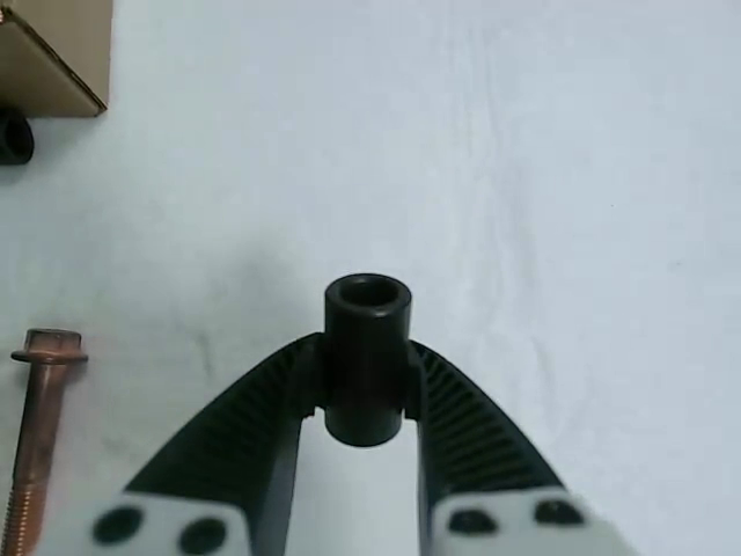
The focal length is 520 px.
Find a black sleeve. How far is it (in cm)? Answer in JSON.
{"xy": [366, 348], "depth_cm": 11.8}
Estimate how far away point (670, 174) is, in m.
0.18
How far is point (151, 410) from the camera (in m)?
0.17
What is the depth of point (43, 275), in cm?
17.2
